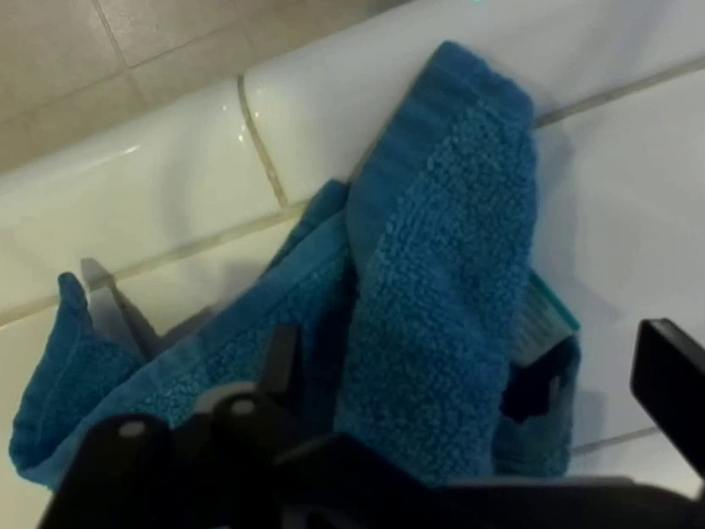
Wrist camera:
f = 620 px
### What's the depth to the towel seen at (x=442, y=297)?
15.8 cm

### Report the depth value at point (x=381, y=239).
15.9 cm

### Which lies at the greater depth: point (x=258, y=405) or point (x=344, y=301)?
point (x=344, y=301)

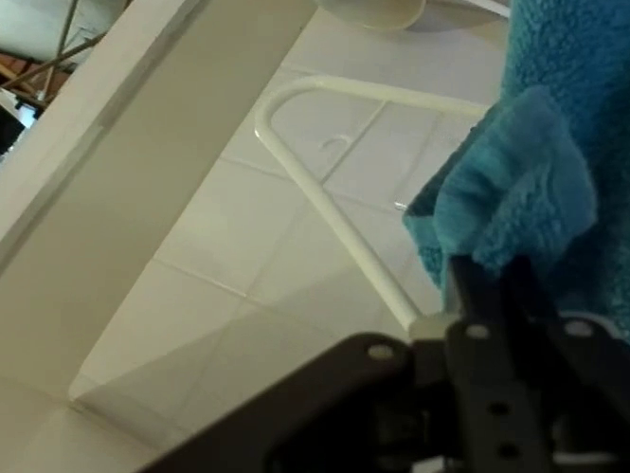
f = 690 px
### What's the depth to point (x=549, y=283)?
16.9 cm

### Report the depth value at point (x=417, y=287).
52.6 cm

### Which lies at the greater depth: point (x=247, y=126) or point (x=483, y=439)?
point (x=247, y=126)

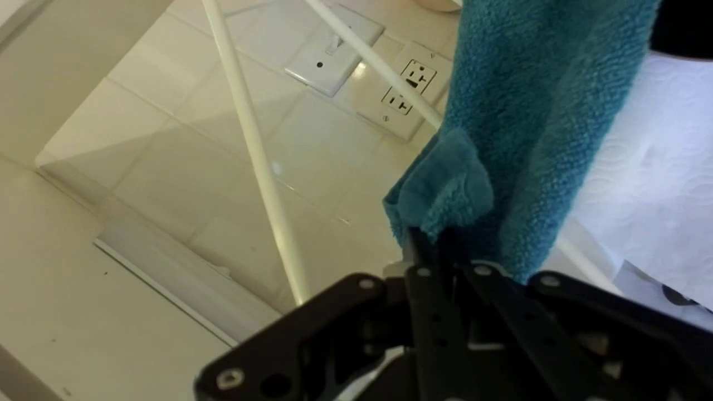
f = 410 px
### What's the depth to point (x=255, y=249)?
42.6 cm

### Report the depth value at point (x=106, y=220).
44.3 cm

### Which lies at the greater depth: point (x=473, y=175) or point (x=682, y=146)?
point (x=682, y=146)

